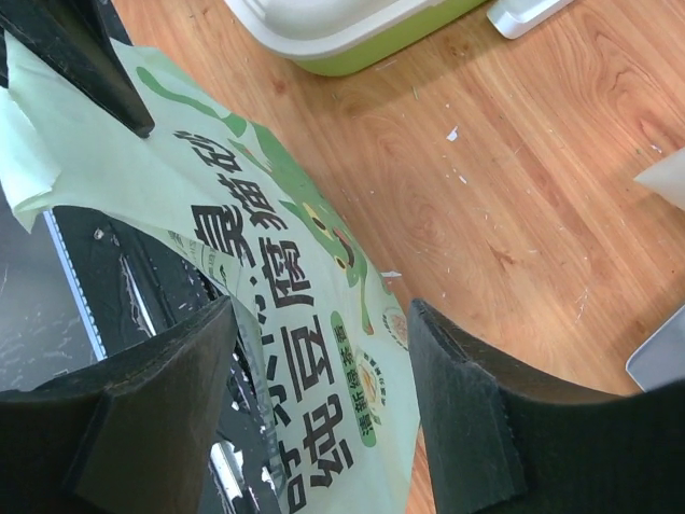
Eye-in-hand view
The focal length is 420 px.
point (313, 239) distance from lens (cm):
19.8
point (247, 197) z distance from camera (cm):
15.6
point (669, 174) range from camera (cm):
26.2
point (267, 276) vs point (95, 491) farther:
point (267, 276)
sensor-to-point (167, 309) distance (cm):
39.5
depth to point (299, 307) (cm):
15.9
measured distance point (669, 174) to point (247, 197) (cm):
26.6
